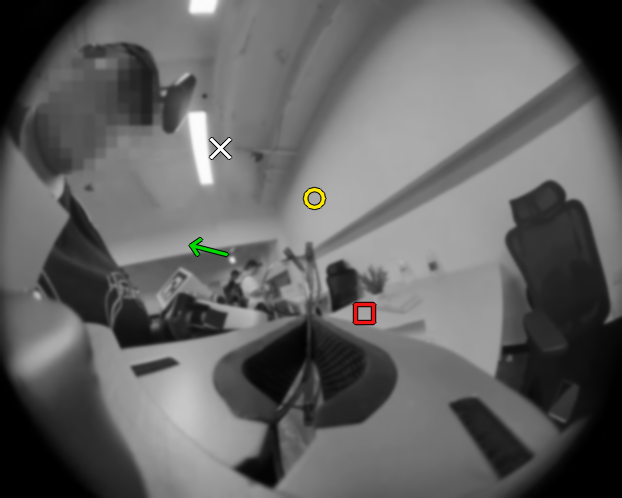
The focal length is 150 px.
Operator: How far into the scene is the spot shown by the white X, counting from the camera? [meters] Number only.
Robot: 1.76
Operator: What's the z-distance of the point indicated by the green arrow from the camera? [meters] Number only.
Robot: 2.48
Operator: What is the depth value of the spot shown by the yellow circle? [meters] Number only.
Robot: 2.02
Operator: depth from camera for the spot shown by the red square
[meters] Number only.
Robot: 0.82
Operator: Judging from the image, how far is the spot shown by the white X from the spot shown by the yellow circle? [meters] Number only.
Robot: 1.65
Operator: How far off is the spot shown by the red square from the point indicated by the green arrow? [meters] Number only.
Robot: 3.21
